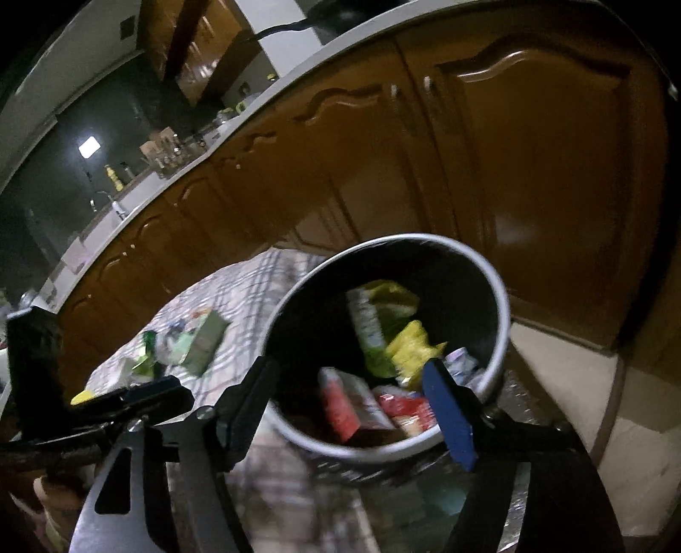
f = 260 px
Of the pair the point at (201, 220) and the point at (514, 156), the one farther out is the point at (201, 220).
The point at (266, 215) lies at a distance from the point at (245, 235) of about 0.33 metres.
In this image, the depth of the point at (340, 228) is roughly 0.92 metres.
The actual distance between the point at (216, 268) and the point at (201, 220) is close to 0.32 metres.
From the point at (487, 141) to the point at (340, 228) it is 0.63 metres.
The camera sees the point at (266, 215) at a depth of 1.31 metres.
